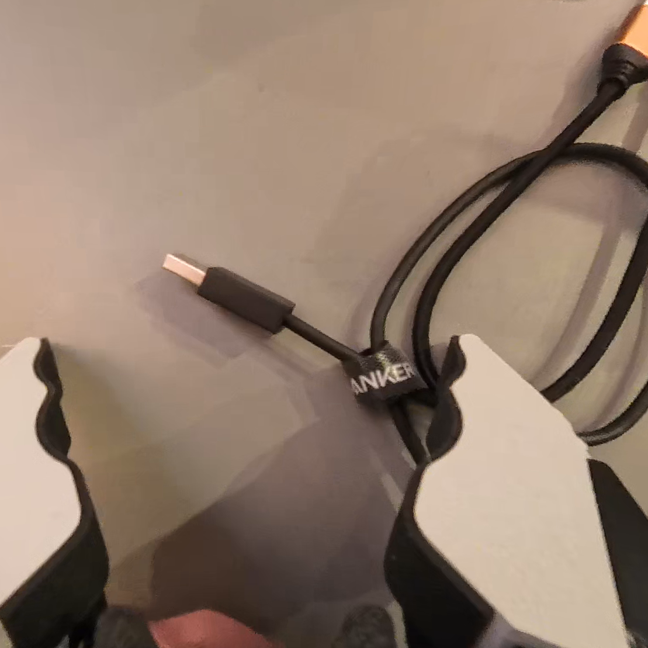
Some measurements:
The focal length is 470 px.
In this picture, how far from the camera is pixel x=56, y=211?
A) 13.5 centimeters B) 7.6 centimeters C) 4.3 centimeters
A
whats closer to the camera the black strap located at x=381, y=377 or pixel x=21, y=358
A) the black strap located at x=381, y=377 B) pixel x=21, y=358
B
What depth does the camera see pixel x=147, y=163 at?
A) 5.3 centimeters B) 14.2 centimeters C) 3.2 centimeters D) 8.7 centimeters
B
